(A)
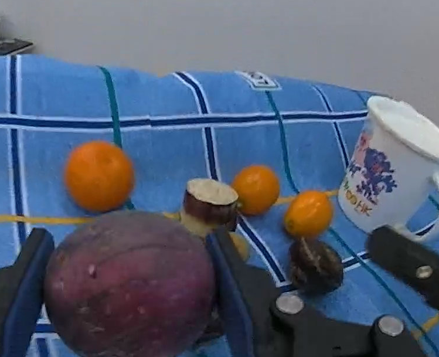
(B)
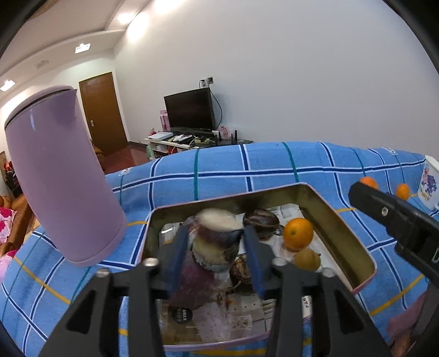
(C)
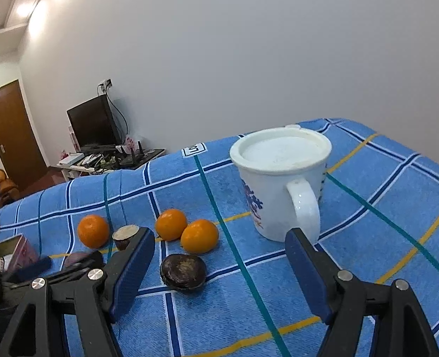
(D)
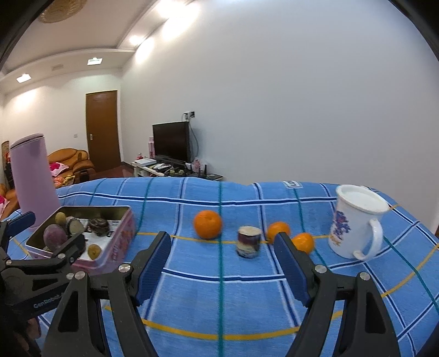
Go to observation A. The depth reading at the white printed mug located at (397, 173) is 0.27 meters.
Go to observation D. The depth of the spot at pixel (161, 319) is 0.13 meters.
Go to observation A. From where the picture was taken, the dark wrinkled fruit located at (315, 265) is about 0.22 meters away.
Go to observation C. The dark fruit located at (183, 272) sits 0.18 meters from the camera.
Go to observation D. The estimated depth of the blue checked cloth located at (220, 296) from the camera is 0.17 meters.
